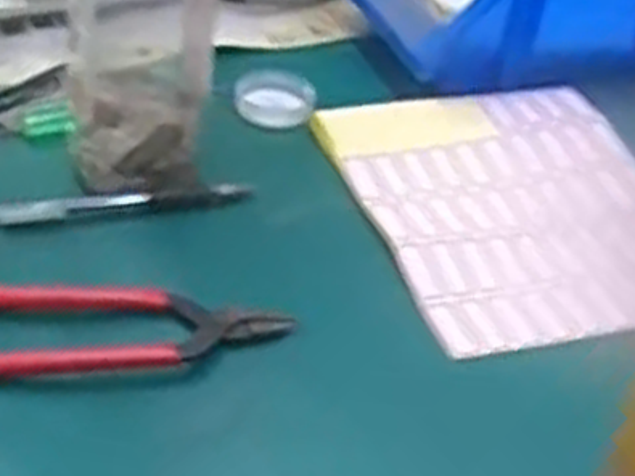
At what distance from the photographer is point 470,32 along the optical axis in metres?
0.65

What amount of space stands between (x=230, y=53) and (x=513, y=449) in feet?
0.96

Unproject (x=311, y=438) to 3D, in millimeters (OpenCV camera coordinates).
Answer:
(-3, 77, 492)

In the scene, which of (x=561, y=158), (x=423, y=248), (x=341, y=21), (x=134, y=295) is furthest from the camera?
(x=341, y=21)

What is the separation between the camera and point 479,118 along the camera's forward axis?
2.149 feet

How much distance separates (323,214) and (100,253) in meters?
0.11

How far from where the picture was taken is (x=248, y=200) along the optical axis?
58.5 centimetres

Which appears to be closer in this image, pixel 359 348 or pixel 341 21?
pixel 359 348

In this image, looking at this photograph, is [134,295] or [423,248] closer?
[134,295]

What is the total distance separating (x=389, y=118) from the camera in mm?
644

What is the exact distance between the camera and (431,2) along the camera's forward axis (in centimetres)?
70.2

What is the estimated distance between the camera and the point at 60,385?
0.48 metres

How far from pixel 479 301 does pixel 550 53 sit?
0.19 m

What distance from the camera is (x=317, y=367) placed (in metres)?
0.51

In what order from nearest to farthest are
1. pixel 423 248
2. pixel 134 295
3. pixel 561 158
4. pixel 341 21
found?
pixel 134 295
pixel 423 248
pixel 561 158
pixel 341 21

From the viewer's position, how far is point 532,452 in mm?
506

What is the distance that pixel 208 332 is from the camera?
49.9cm

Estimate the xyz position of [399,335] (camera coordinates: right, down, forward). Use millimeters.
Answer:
(33, 40, 528)

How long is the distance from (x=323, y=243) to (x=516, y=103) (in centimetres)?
16.0

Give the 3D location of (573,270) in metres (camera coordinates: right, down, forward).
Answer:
(0.114, 0.014, 0.586)

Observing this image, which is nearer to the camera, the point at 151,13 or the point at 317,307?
the point at 317,307

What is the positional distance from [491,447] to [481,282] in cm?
8.9

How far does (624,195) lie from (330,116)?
14.7 cm
